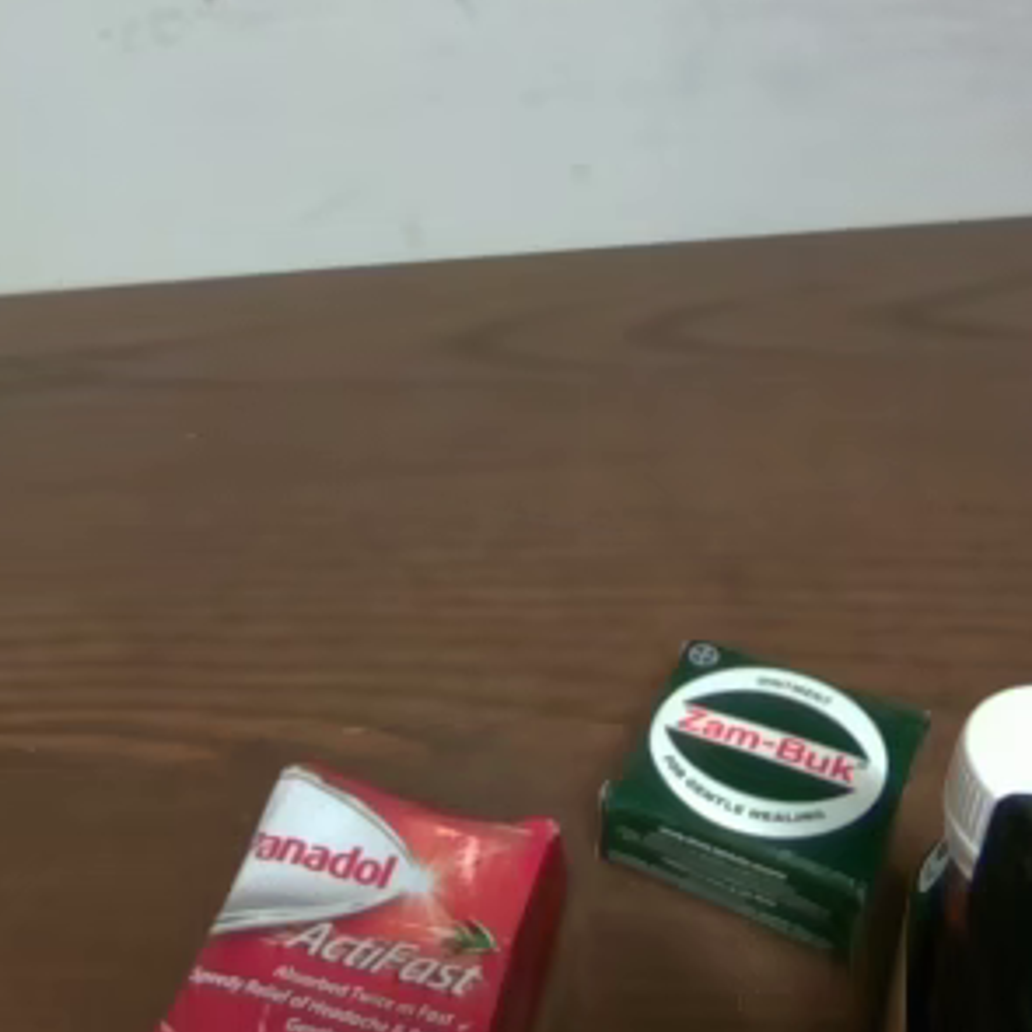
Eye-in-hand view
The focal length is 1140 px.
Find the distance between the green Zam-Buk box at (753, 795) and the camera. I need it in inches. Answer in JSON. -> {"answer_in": 10.5}
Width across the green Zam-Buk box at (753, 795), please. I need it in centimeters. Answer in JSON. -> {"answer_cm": 6.0}
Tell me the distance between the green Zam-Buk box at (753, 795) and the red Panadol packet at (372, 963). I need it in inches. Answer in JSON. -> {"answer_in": 3.9}
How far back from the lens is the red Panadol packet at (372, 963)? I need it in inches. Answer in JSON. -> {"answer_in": 9.0}
